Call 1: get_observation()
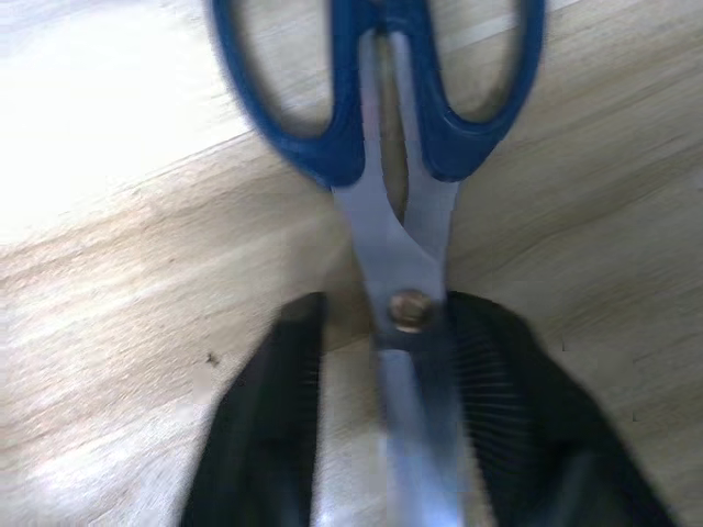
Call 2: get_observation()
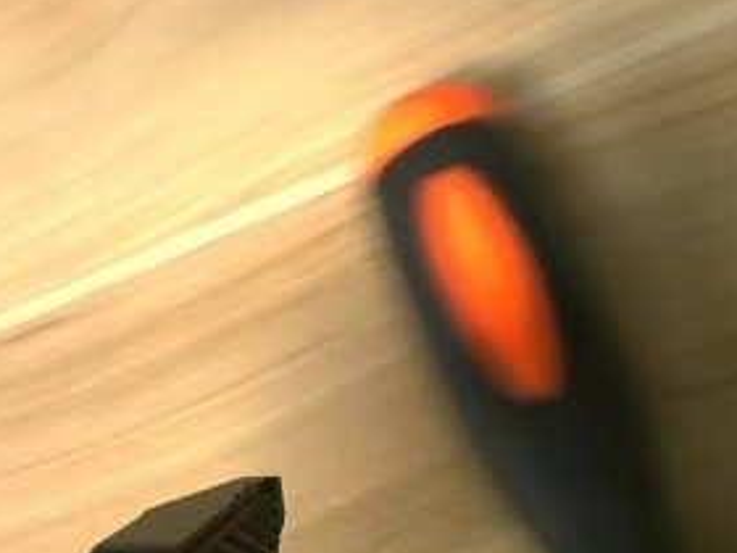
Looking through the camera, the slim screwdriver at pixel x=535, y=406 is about 0.128 m away.
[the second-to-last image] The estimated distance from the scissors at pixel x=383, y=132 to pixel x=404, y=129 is 0.005 m.
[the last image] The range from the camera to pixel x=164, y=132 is 0.185 m.
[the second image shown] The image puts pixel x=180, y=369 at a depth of 0.169 m.
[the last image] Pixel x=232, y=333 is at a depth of 0.168 m.
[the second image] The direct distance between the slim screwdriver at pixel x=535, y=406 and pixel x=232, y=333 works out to 0.058 m.
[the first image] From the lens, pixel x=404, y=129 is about 0.100 m away.
